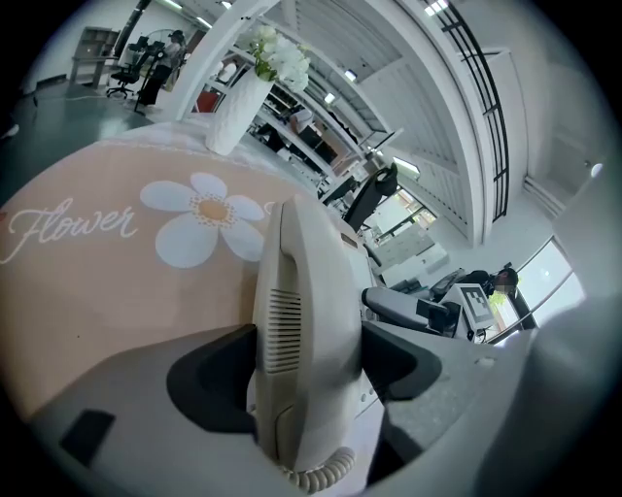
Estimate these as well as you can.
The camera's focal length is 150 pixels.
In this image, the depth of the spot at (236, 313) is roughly 0.125 m.
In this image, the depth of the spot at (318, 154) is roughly 1.853 m.
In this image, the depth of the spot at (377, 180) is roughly 0.717 m.
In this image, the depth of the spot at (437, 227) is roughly 3.106 m.
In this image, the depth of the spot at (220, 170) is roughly 0.225 m.
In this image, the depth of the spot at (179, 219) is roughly 0.129 m.
